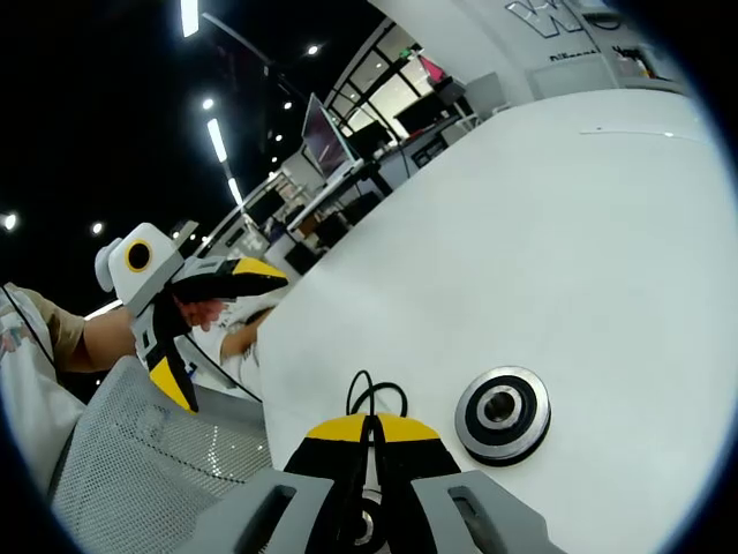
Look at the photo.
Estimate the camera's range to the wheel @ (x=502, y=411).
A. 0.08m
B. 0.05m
A

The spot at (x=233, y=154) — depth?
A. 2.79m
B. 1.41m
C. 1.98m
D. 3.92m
A

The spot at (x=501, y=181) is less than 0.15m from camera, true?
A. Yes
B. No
B

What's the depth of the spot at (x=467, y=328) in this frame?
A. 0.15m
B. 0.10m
A

